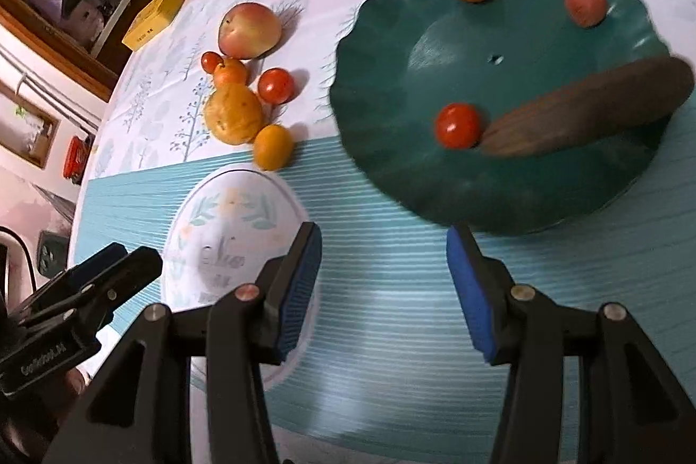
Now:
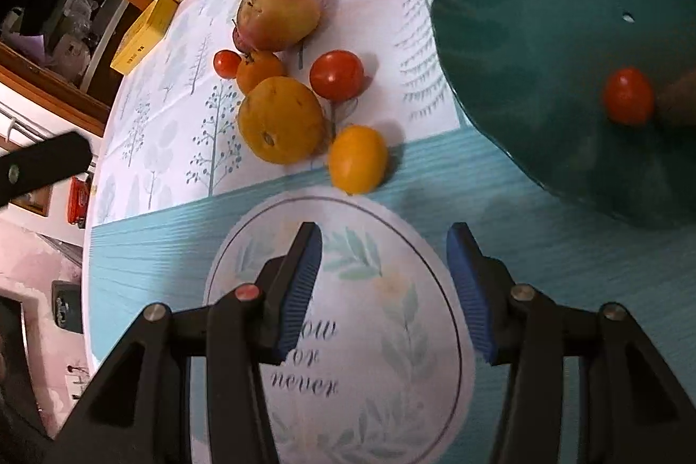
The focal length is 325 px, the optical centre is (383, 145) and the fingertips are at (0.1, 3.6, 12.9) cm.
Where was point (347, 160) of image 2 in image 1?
[262, 148]
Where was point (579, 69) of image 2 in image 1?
[435, 101]
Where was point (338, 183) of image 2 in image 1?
[256, 161]
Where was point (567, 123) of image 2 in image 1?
[411, 141]
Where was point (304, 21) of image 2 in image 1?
[265, 40]
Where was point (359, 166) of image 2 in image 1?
[269, 153]
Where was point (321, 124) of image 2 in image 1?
[260, 119]
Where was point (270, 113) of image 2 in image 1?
[222, 109]
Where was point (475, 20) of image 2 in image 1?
[370, 57]
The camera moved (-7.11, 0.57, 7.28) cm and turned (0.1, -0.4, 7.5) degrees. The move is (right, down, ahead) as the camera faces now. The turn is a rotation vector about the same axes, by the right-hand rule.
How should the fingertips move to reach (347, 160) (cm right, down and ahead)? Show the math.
Match in image 1: (262, 148)
Lens distortion: too large to triangulate
Depth ~ 16.3 cm
Right of the camera = (x - centre x) * depth / focal length = (347 - 383) * 16.3 / 325 = -1.8 cm
Down from the camera = (y - centre y) * depth / focal length = (160 - 145) * 16.3 / 325 = 0.8 cm
From the fingertips = (right, down, depth) - fingertips = (-1.8, 0.8, 16.3) - (0.1, 3.6, 12.9) = (-1.9, -2.8, 3.4) cm
Between the fingers? no
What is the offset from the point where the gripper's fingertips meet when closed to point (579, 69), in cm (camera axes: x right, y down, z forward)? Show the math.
Match in image 1: (435, 101)
Lens distortion: too large to triangulate
Depth ~ 14.6 cm
Right of the camera ~ 10.4 cm
Down from the camera ~ -4.0 cm
From the fingertips = (right, down, depth) - fingertips = (10.4, -4.0, 14.6) - (0.1, 3.6, 12.9) = (10.3, -7.6, 1.7) cm
Between the fingers? no
